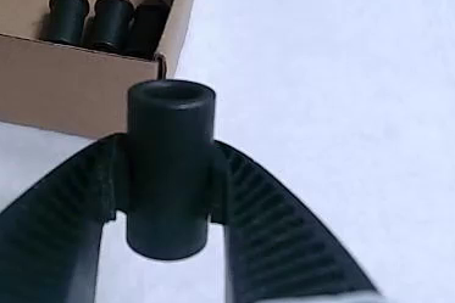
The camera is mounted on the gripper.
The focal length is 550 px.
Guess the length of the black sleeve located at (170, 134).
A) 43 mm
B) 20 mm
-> A) 43 mm
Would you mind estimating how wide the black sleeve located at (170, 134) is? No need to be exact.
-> 20 mm.
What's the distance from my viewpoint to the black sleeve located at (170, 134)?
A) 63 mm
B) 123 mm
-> B) 123 mm
